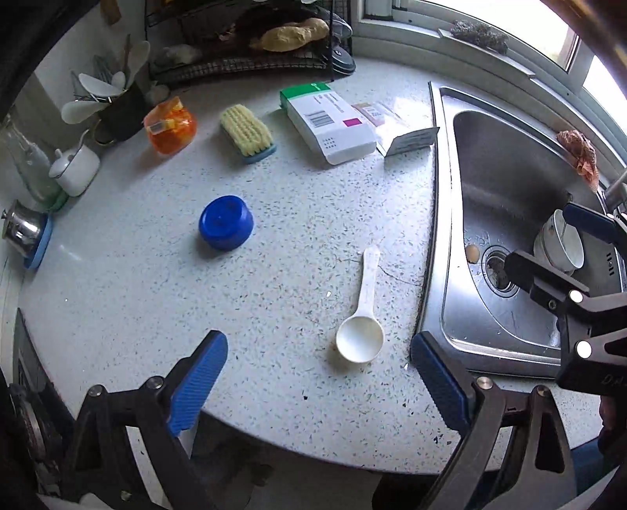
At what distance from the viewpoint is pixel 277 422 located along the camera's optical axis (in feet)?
0.43

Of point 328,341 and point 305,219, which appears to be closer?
point 328,341

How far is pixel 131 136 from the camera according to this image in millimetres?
275

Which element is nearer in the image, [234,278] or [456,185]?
[234,278]

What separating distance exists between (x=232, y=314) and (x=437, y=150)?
245 millimetres

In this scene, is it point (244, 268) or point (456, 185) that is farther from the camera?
point (456, 185)

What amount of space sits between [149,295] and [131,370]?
0.07m

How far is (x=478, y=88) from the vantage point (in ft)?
0.92

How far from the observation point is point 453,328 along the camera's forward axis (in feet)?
0.48

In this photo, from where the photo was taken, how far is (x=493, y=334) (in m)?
0.14

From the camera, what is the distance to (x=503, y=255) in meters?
0.36

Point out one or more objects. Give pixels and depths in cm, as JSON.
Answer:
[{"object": "scoop", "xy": [363, 318], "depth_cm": 14.6}]

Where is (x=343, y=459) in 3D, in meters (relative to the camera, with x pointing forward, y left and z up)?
(0.119, -0.018, -0.131)

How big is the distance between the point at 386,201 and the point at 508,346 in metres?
0.16

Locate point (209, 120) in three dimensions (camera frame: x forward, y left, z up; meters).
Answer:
(0.253, 0.143, 0.190)

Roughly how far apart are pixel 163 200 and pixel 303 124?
0.532 ft

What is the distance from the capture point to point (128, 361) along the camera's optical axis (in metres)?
0.15

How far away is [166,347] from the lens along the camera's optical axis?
0.504 feet
